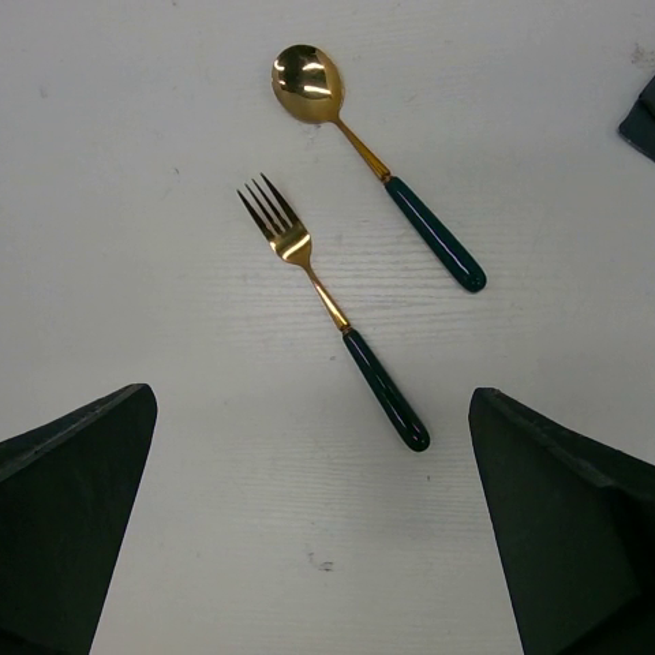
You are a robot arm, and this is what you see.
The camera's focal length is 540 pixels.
If the fork seen at (284,231) were pushed toward the left edge of the photo, would it get horizontally farther from the dark green handle seen at (433,231)?
Options: no | yes
yes
Sideways bump of the dark green handle seen at (433,231) with the gripper: trailing edge is left or right, camera view?
Options: left | right
left
